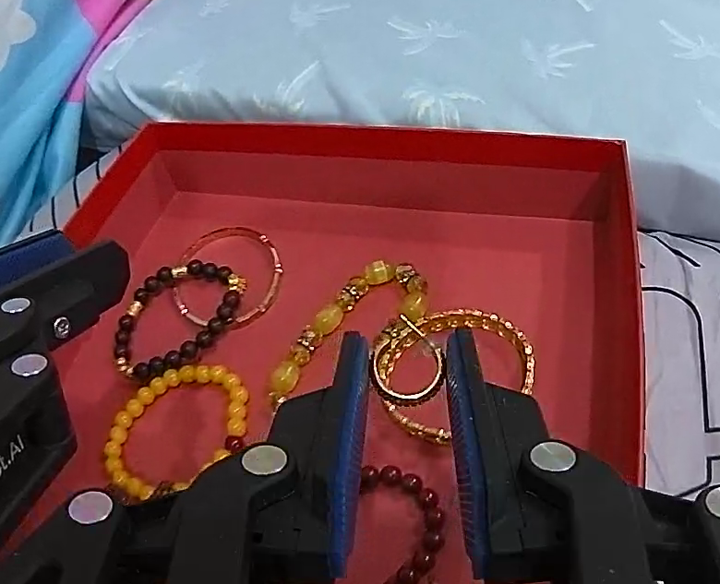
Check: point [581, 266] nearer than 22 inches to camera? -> yes
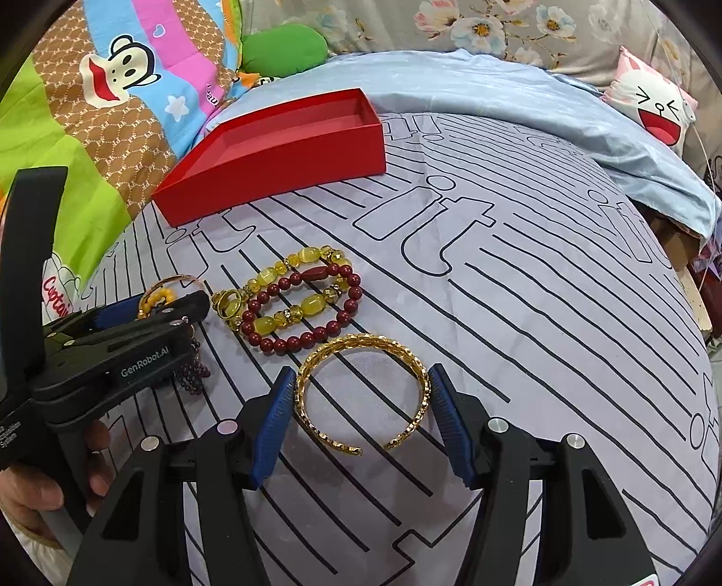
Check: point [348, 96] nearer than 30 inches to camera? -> yes
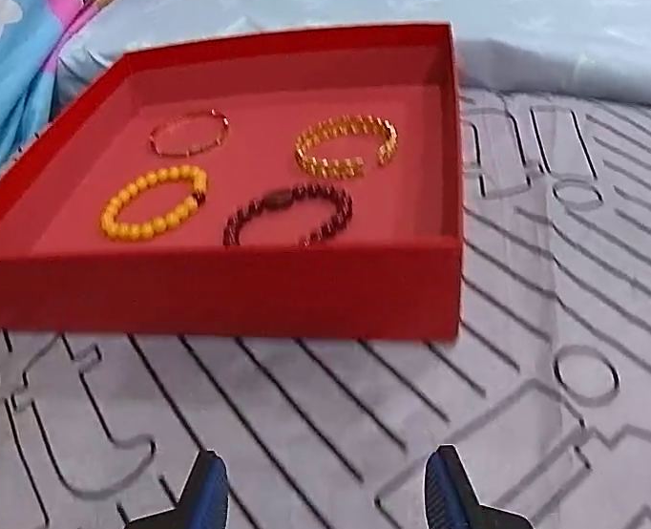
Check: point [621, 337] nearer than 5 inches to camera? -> no
